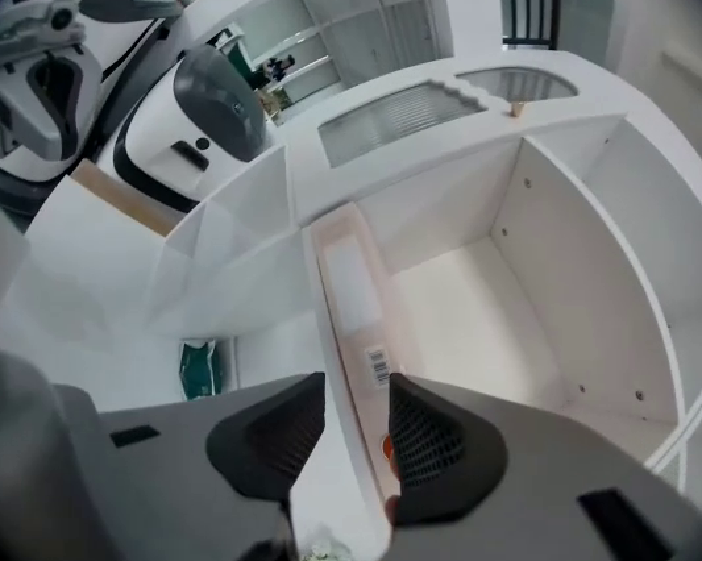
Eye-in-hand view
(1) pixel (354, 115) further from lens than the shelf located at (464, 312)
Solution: no
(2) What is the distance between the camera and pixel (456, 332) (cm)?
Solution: 32.7 cm
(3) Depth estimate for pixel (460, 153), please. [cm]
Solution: 17.7 cm
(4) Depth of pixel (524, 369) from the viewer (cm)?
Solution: 25.7 cm
